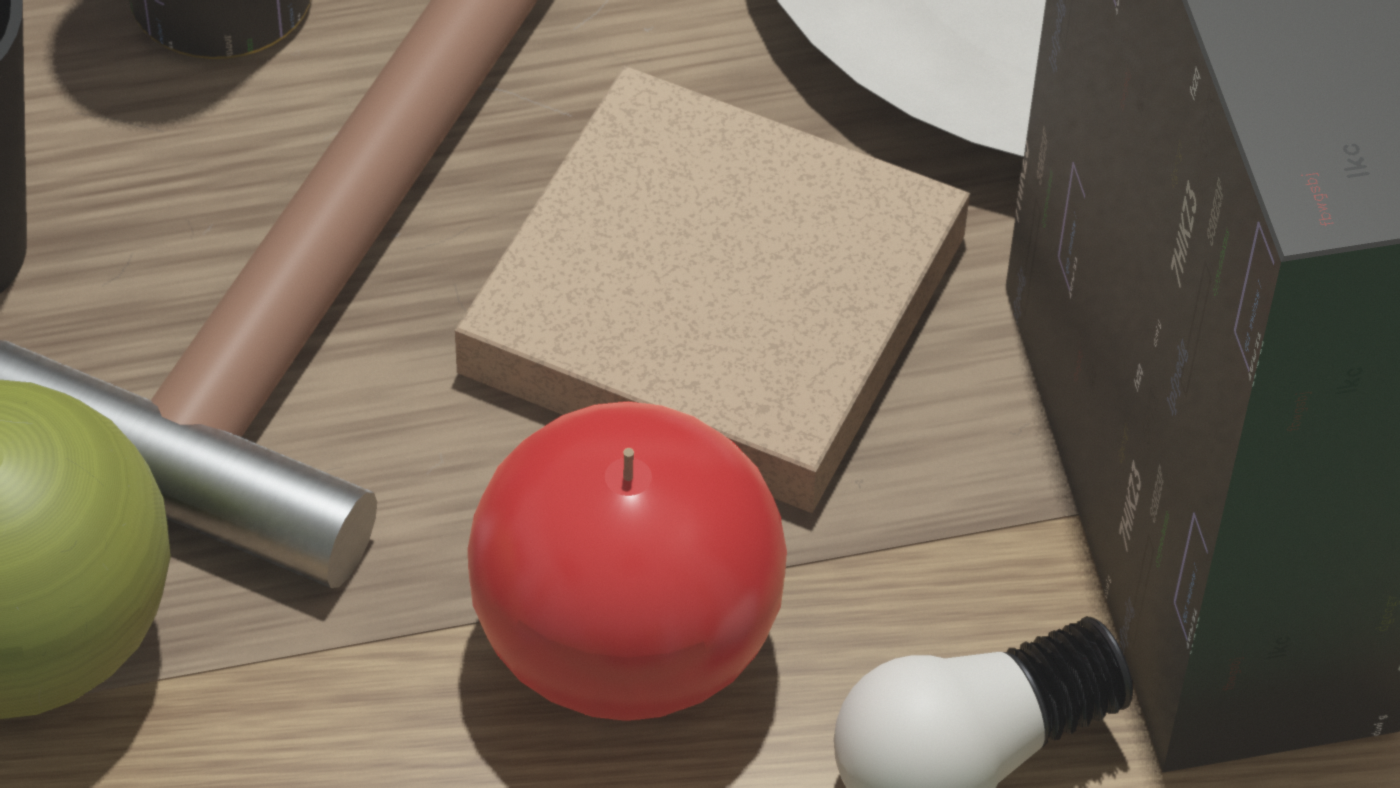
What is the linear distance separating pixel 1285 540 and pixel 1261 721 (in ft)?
0.269

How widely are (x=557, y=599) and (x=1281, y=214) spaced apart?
0.700 feet

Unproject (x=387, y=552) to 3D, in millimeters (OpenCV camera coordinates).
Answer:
(-81, 41, 1005)

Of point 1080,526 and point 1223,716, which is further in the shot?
point 1080,526

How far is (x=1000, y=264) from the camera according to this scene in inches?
41.96

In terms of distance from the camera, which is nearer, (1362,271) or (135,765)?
(1362,271)

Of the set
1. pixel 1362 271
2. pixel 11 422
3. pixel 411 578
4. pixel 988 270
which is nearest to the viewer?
pixel 1362 271

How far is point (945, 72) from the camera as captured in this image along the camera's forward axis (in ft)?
3.582

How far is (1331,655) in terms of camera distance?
3.082ft

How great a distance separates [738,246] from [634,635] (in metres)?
0.154

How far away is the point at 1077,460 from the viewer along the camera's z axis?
1.008m

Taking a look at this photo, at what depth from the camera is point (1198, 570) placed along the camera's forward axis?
905 mm

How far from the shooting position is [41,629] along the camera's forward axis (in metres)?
0.922

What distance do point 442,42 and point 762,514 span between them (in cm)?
20.3

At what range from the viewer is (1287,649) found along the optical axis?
0.933m

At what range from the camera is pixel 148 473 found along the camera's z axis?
37.56 inches

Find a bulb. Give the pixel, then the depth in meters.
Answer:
(977, 710), 0.935 meters

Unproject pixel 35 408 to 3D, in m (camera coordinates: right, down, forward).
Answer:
(-0.162, 0.004, 0.939)
